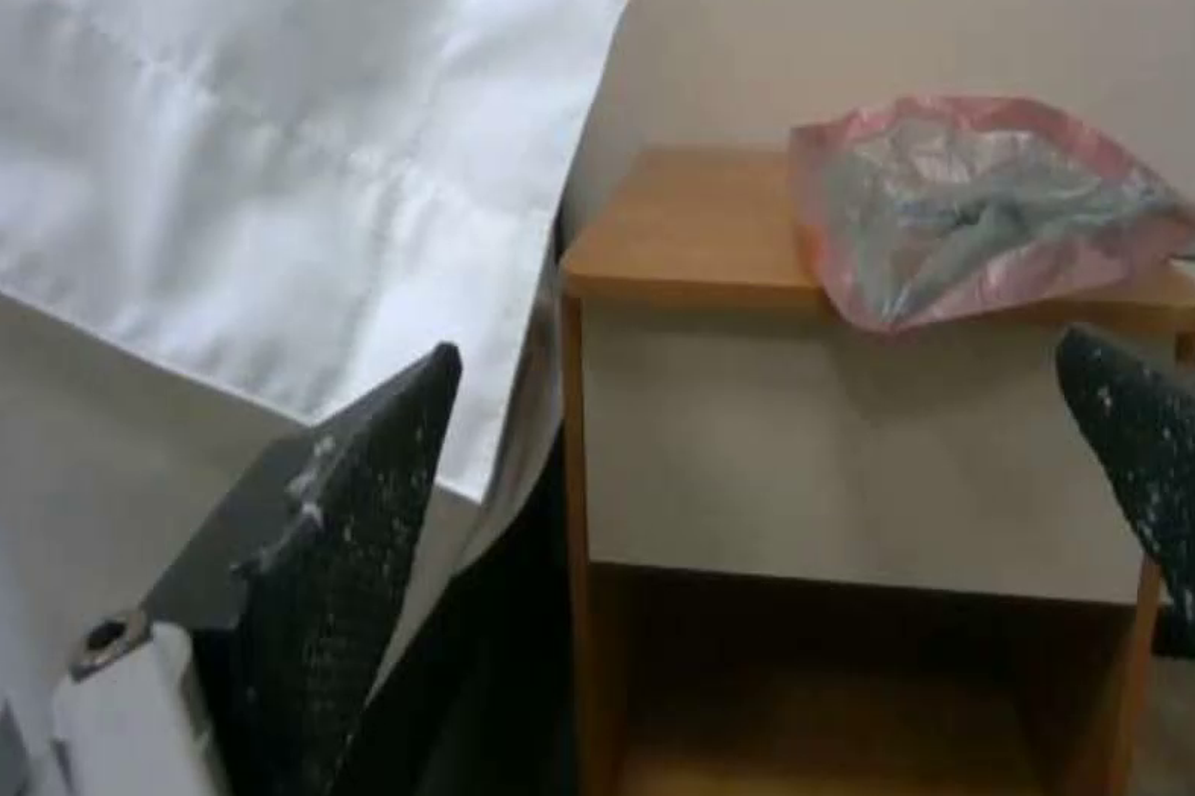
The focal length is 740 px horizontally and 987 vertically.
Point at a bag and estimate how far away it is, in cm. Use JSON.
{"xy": [972, 208], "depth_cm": 48.2}
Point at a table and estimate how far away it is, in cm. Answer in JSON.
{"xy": [685, 224], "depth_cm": 54.6}
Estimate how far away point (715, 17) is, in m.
0.72
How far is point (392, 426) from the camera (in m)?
0.10
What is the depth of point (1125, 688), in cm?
50.4
